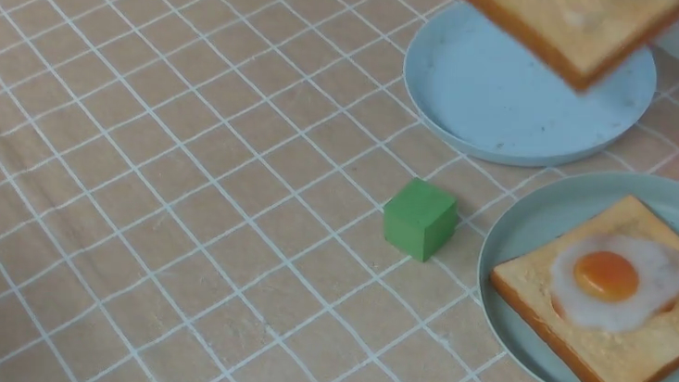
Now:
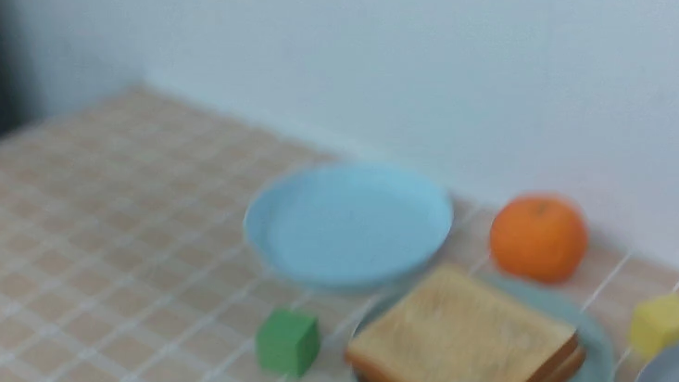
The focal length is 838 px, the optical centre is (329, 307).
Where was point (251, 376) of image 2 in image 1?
[371, 249]
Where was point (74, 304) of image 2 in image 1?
[212, 117]
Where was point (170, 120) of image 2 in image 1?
out of view
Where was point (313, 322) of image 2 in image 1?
[452, 203]
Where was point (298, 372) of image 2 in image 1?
[422, 257]
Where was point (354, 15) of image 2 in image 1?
out of view
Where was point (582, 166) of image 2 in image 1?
out of view
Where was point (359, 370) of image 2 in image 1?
[490, 273]
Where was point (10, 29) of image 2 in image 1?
out of view
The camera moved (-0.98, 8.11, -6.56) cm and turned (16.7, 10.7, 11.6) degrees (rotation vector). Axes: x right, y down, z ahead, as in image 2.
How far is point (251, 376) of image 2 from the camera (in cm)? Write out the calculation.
Same point in image 1: (371, 249)
Lens distortion: small
With the camera's turn undone = (371, 249) rotated by (-16.7, -10.7, -11.6) degrees = (225, 505)
Shift in y = 505 - 376 = 129 px
Pixels from centre = 505 - 307 = 198 px
Depth = (focal length * move down - pixels from centre * move ahead) / shift = (838 * 8.11 - 198 * (-6.56)) / 129 = (6796.18 - (-1298.88)) / 129 = 8095.06 / 129 = 62.8 cm
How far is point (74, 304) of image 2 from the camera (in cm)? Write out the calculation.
Same point in image 1: (212, 117)
Lens distortion: small
With the camera's turn undone = (212, 117) rotated by (-16.7, -10.7, -11.6) degrees = (38, 405)
Shift in y = 405 - 304 = 101 px
Pixels from centre = 405 - 307 = 98 px
Depth = (focal length * move down - pixels from centre * move ahead) / shift = (838 * 8.11 - 98 * (-6.56)) / 101 = (6796.18 - (-642.88)) / 101 = 7439.06 / 101 = 73.7 cm
